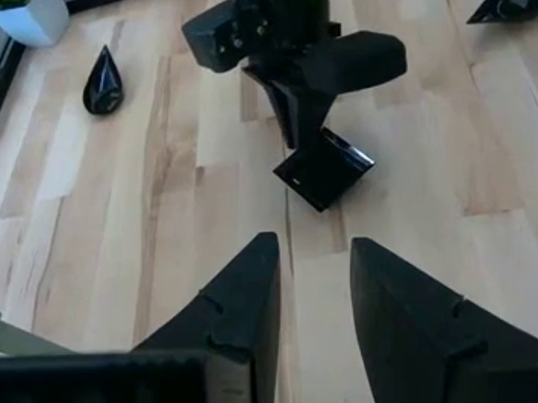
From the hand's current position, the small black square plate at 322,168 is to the right.
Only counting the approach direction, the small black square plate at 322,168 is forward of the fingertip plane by 29 cm.
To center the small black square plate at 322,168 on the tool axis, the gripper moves 3 cm right and 8 cm down.
